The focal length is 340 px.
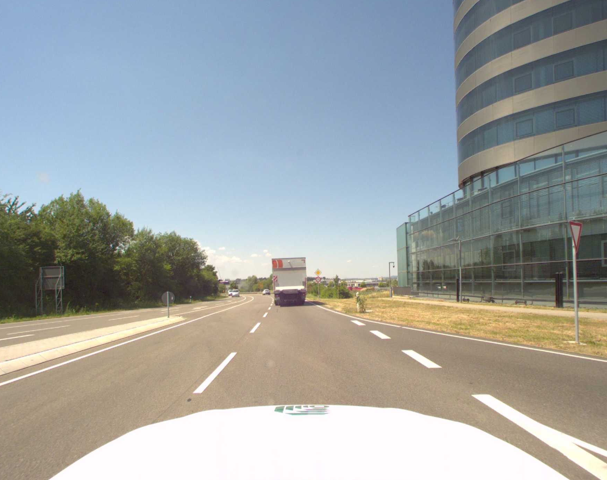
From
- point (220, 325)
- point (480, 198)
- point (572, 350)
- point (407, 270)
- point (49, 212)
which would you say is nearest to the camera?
point (572, 350)

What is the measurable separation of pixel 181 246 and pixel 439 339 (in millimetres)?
56138

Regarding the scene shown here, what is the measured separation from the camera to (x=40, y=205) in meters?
35.2

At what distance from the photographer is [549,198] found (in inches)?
810

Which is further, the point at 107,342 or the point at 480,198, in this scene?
the point at 480,198

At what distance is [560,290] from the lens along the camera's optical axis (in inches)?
707

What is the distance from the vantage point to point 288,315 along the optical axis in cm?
1626

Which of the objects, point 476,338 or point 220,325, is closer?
point 476,338

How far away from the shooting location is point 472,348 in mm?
7213

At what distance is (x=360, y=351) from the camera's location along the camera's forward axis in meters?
7.06

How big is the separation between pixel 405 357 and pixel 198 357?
13.9ft

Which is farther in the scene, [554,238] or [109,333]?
[554,238]

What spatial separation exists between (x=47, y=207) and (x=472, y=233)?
136ft

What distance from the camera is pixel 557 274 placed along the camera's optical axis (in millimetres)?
18171

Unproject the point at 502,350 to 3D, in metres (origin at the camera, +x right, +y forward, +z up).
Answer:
(4.22, 7.02, -2.32)

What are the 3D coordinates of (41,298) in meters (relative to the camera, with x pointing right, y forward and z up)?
(-23.97, 30.02, -5.31)

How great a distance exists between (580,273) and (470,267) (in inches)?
326

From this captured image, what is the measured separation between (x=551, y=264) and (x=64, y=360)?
23654mm

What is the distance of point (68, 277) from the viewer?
32.6 m

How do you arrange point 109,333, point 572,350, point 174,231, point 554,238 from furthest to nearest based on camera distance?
point 174,231 → point 554,238 → point 109,333 → point 572,350

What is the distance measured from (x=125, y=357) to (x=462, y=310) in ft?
50.8

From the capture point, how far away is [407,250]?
4795 centimetres

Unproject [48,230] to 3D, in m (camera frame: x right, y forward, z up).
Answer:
(-23.96, 31.53, 0.78)
